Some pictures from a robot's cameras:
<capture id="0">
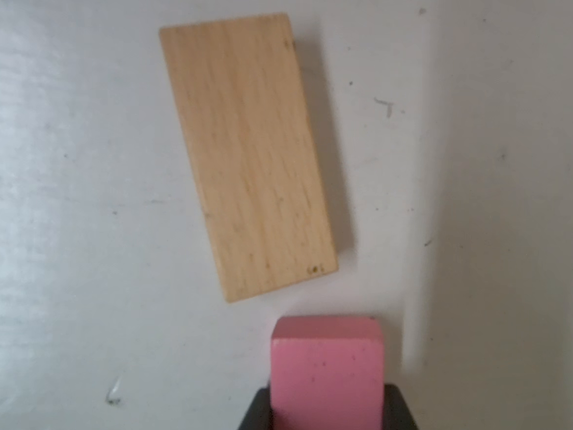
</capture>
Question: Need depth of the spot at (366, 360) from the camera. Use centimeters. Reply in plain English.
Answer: Roughly 8.1cm from the viewpoint.

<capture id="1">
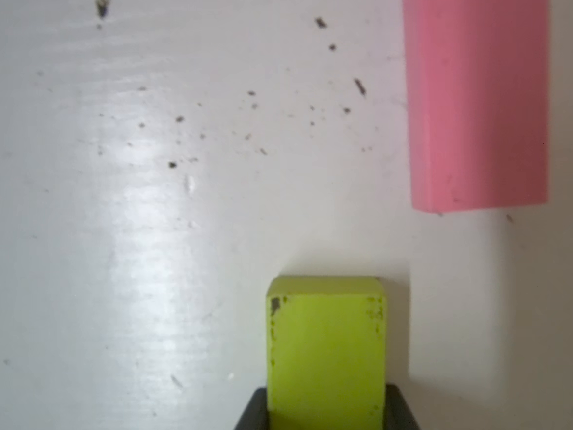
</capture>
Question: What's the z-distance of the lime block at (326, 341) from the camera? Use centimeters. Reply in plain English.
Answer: I'd say 7.8cm.

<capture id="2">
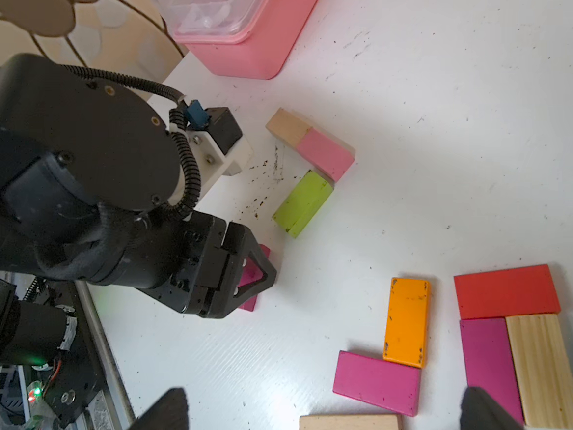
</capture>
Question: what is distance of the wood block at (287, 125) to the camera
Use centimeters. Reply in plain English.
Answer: It's 37.8cm away.

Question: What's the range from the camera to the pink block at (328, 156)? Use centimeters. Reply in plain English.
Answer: I'd say 33.0cm.

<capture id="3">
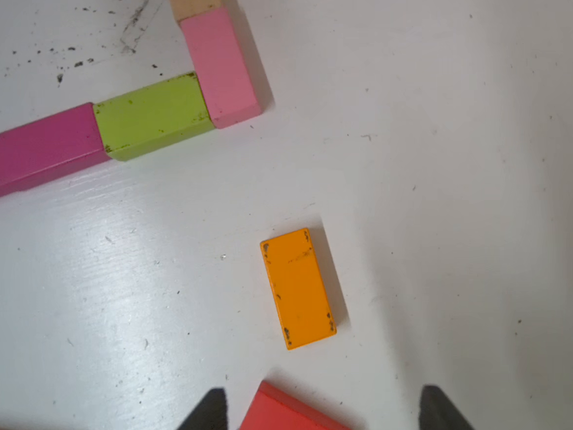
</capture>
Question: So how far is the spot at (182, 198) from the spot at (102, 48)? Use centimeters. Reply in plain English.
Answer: They're about 10.2cm apart.

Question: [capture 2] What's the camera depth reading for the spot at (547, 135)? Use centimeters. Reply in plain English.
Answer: It's 24.7cm away.

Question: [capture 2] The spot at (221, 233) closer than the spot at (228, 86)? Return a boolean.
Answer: true

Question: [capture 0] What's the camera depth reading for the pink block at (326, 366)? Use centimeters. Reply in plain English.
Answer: The pink block at (326, 366) sits about 8.1cm away.

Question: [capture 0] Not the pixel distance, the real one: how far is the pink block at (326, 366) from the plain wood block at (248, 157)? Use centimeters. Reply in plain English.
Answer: Looks like 5.2cm.

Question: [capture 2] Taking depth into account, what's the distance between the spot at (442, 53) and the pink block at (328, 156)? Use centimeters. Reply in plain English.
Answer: Looks like 15.2cm.

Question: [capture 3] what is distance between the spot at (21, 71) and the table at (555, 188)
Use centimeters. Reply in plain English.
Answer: Approximately 34.2cm.

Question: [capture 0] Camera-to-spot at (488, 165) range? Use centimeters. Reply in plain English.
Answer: Its depth is about 10.5cm.

